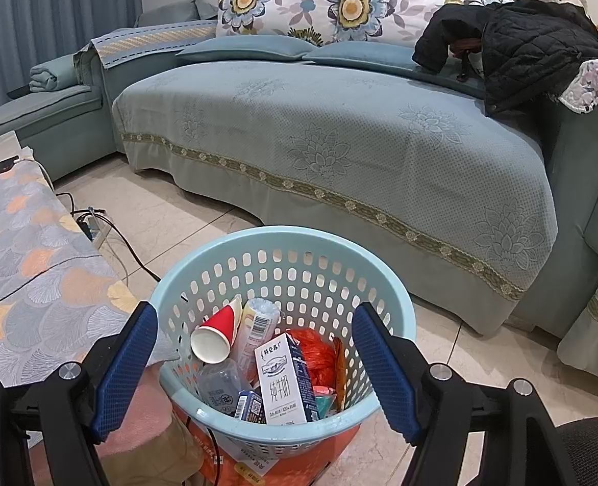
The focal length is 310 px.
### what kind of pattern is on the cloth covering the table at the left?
it has overlapping scallop or fan shapes in grey, orange and yellow.

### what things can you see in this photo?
a sofa with cushions, a dark jacket, a covered table, some cables, and a plastic basket holding a carton, a paper cup, bottles and a red bag.

### Tell me the distance from the camera to the spot at (282, 485). Answer in a sentence.
In this image, the depth of the spot at (282, 485) is roughly 36.3 cm.

### How far is the basket at (282, 238) from me, looking through this camera? Answer in a sentence.
From the lens, the basket at (282, 238) is about 40.9 cm away.

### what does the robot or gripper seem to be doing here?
collecting rubbish in a basket

### is the crumpled red bag at (316, 353) more distant from the lens than the point at (219, 27)
Yes or no?
no

